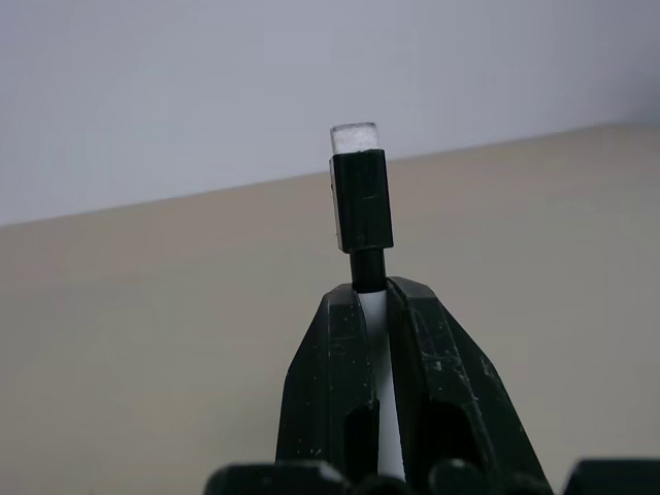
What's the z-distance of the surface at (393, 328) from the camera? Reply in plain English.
The surface at (393, 328) lies at roughly 8.8 cm from the camera.
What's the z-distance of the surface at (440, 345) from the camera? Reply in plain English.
The surface at (440, 345) lies at roughly 6.9 cm from the camera.
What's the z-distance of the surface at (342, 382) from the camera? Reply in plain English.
The surface at (342, 382) lies at roughly 6.4 cm from the camera.
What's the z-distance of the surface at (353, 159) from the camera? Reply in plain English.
The surface at (353, 159) lies at roughly 9.4 cm from the camera.
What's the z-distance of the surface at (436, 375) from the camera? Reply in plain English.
The surface at (436, 375) lies at roughly 6.4 cm from the camera.
